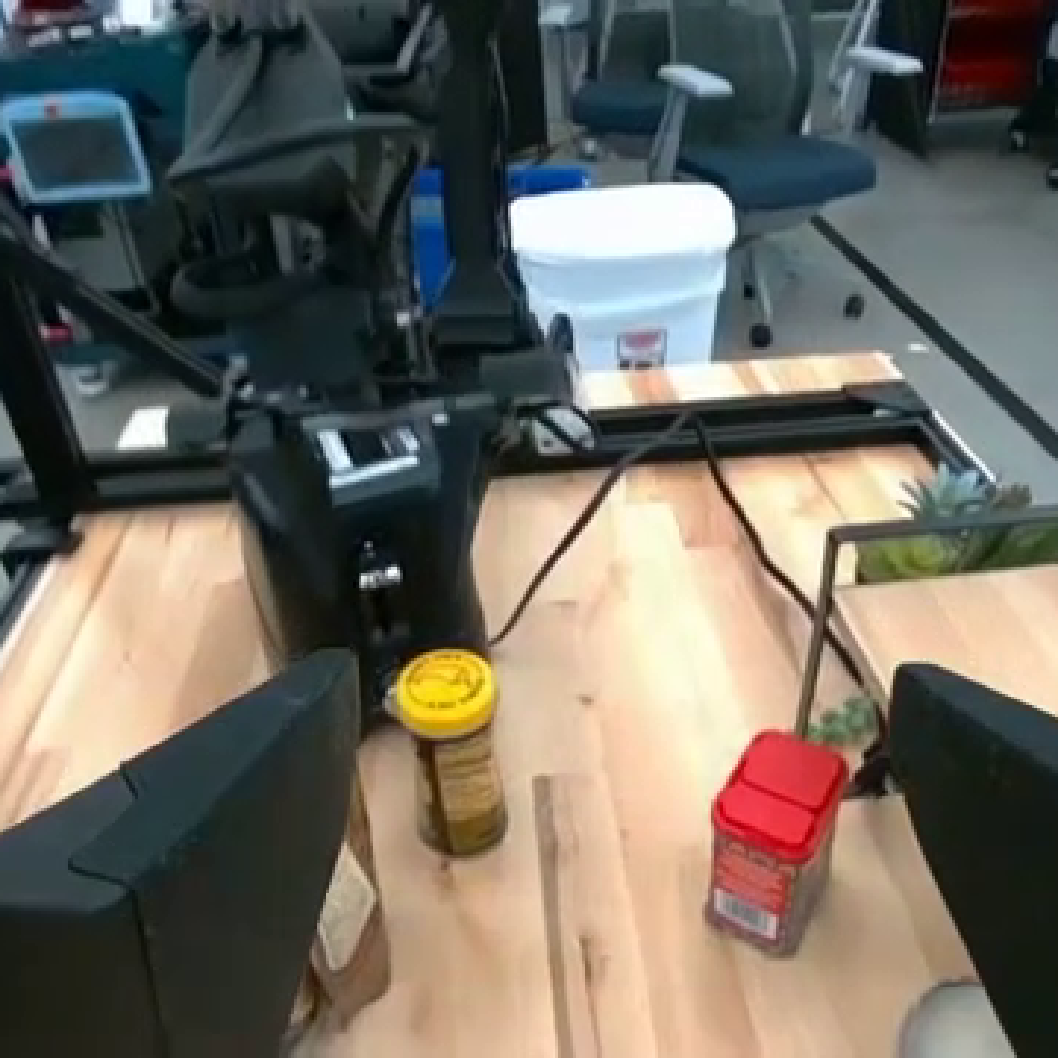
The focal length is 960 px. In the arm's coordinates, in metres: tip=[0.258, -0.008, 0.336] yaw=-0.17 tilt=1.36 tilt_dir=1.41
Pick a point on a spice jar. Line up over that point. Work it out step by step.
Spice jar: at (442, 689)
Going straight down, the gripper lands: below the image
Offset right in the image ≈ -0.074 m
Offset up in the image ≈ 0.261 m
Image right, in the arm's axes = (cos(yaw), sin(yaw)) = (cos(-0.17), sin(-0.17)) = (0.986, -0.169)
Image up, in the arm's axes = (-sin(yaw), cos(yaw)) = (0.169, 0.986)
Move = offset right × image right + offset up × image up = -0.074 × (0.986, -0.169) + 0.261 × (0.169, 0.986) = (-0.029, 0.270) m
Target = tip + move = (0.258, -0.008) + (-0.029, 0.270) = (0.229, 0.262) m
Distance to move = √((-0.029)² + 0.270²) = 0.272 m
Lined up before the move (within 0.02 m)? 0.272 ≥ 0.02, so no
